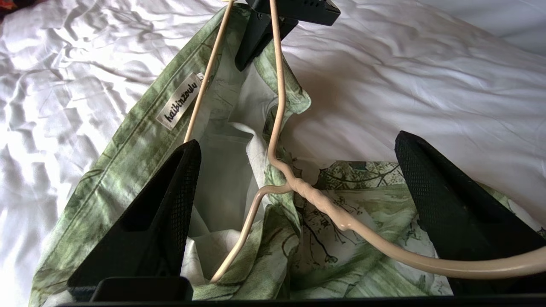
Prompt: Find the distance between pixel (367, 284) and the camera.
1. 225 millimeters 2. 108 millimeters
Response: 1

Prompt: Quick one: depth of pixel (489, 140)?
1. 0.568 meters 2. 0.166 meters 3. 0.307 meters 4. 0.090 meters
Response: 3

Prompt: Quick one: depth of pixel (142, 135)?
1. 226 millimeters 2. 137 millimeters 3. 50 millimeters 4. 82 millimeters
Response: 1

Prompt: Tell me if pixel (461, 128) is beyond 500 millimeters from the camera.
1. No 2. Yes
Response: 1

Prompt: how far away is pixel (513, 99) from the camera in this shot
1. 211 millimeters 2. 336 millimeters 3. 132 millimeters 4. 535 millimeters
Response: 2

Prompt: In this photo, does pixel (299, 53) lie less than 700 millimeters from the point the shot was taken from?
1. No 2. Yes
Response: 2

